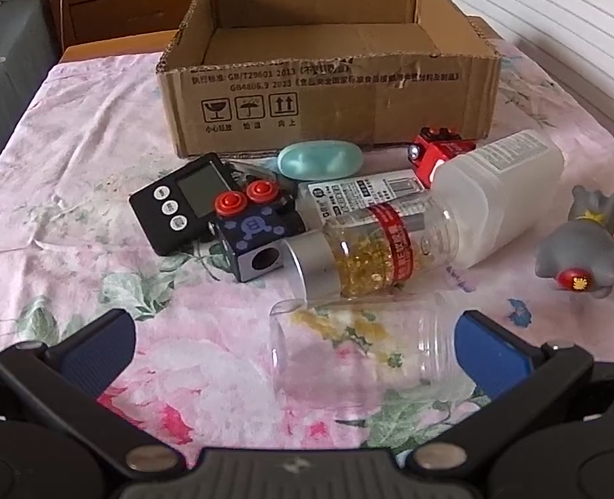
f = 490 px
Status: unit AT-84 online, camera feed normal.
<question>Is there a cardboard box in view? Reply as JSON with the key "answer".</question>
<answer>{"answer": "yes"}</answer>
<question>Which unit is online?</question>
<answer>Unit AT-84</answer>
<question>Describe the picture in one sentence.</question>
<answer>A gripper faces a table with a pink floral cloth, holding an open cardboard box, several bottles and containers, a black device with a screen, a teal oval case and small toys.</answer>
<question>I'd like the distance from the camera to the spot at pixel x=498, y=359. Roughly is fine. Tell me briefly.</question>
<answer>Maybe 11 cm.</answer>
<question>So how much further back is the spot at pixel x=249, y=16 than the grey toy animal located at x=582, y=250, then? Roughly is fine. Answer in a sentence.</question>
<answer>The spot at pixel x=249, y=16 is farther by 27 cm.</answer>
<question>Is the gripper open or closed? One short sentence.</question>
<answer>The gripper is open.</answer>
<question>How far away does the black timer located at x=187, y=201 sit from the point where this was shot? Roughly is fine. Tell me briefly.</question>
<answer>About 31 cm.</answer>
